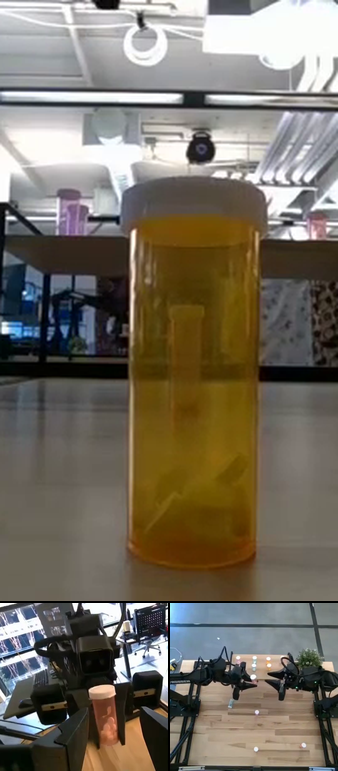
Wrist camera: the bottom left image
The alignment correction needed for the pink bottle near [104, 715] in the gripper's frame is 0.3 inches left and 1.0 inches down.
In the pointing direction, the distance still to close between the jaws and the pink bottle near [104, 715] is 1.5 inches.
